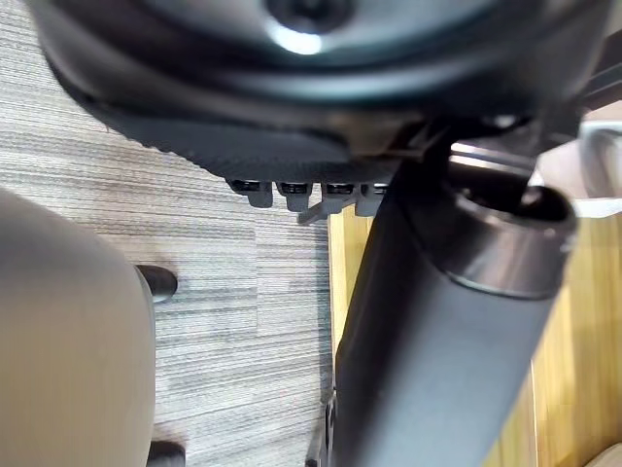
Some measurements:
How far is the spot at pixel 303,387 from where the picture was taken? In centimetres, please. Answer in a sentence.
Answer: The camera is separated from the spot at pixel 303,387 by 62.4 centimeters.
which of the spot at pixel 163,339 and the spot at pixel 96,305 does the camera see from farther away
Answer in a sentence.
Answer: Depth comparison of the spot at pixel 163,339 and the spot at pixel 96,305: the farther is the spot at pixel 163,339.
which one closer to camera, the spot at pixel 557,413 or the spot at pixel 608,317? Answer in a sentence.
Answer: In the depth comparison of the spot at pixel 557,413 and the spot at pixel 608,317, the closer one is the spot at pixel 557,413.
Figure out whether the spot at pixel 502,127 or the spot at pixel 593,448 is nearer the camera. Answer in a sentence.
Answer: For the spot at pixel 593,448 versus the spot at pixel 502,127, closer to the camera is the spot at pixel 502,127.
